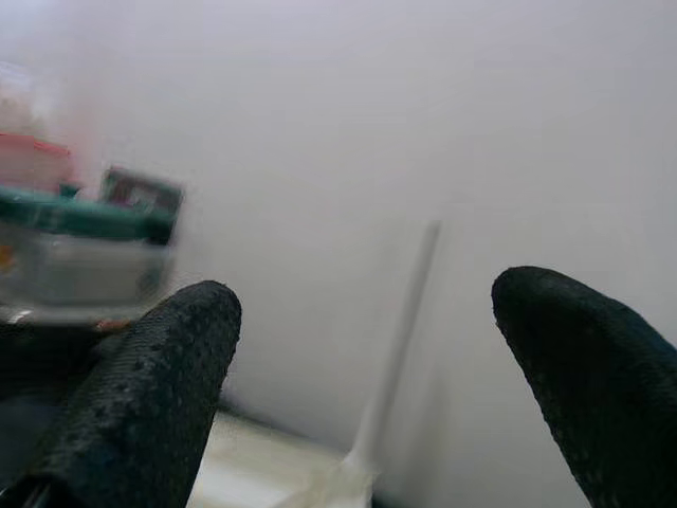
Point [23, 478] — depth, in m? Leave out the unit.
0.055
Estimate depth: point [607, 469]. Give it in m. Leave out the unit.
0.066
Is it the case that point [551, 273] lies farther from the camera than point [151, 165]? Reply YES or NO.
NO
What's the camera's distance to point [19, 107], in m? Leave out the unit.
0.972
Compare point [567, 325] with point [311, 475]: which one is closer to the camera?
point [567, 325]
